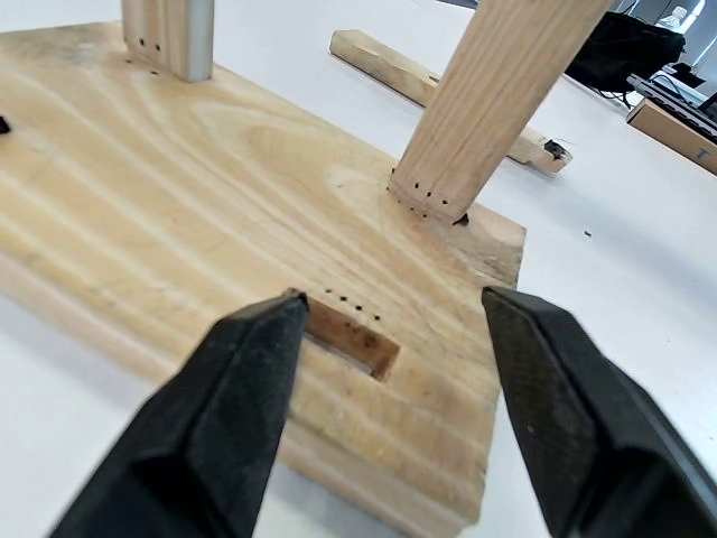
The range from the camera to point [421, 128] is 6.4 inches.
The segment joining point [59, 158] and the seat board at [223, 146] has a length of 2.1 inches.
The camera depth at the seat board at [223, 146] is 5.6 inches.
Taking depth into account, point [421, 128] and point [369, 195] are 1.7 inches apart.
From the camera's viewpoint, the closer of point [369, 195] and point [317, 504] is point [317, 504].
